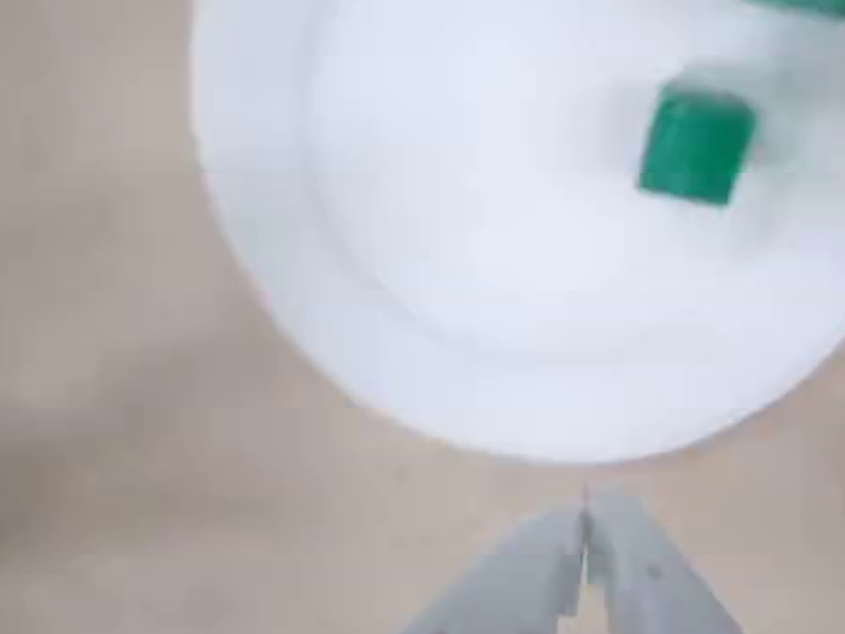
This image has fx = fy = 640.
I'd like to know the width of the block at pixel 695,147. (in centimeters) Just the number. 2.2
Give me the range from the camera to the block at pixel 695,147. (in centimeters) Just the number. 14.9
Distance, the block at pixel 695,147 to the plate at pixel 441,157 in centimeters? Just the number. 6.5
